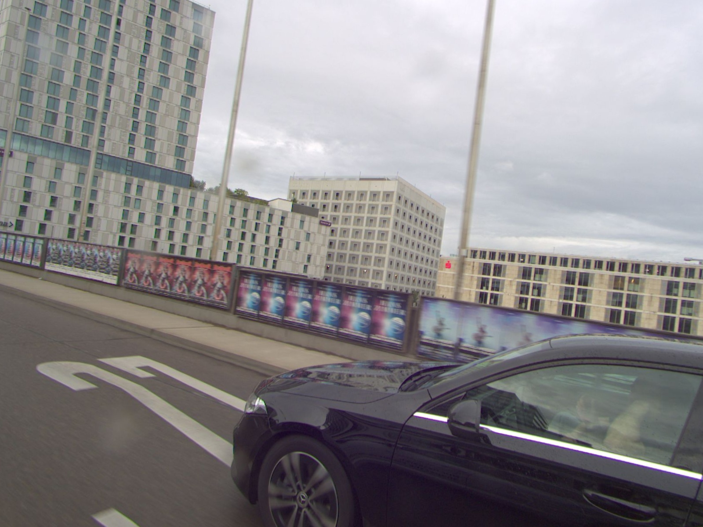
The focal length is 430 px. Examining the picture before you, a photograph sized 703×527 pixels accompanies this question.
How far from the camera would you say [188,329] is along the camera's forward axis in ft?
26.9

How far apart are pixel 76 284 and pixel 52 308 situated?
2.89 metres

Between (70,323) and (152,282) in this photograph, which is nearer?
(70,323)

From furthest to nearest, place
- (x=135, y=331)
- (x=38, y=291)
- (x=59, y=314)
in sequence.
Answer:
(x=38, y=291)
(x=59, y=314)
(x=135, y=331)

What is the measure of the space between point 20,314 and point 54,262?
16.0 ft

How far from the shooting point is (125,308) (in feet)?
32.4

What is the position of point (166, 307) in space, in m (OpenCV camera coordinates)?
(-4.13, 0.96, 9.97)

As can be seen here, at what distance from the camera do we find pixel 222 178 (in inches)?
392

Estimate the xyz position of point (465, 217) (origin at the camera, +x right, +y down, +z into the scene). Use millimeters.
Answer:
(1804, -692, 6729)

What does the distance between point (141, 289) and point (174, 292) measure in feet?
3.95

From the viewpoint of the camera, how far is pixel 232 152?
1013 centimetres

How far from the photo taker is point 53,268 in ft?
42.0

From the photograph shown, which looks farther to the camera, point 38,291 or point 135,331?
point 38,291

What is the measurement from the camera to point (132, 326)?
8.00 metres

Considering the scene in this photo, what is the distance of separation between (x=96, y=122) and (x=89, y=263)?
4.23m

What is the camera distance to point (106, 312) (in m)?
8.94

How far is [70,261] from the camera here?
1231 centimetres

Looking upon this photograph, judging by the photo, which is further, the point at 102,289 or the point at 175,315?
the point at 102,289

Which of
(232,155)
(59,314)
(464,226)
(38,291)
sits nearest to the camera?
(464,226)

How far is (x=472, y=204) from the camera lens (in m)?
6.85

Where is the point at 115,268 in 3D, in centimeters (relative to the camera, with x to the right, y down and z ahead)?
(-580, 12, 1109)

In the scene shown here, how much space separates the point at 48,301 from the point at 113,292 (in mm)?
1563

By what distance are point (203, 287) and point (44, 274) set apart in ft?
22.9
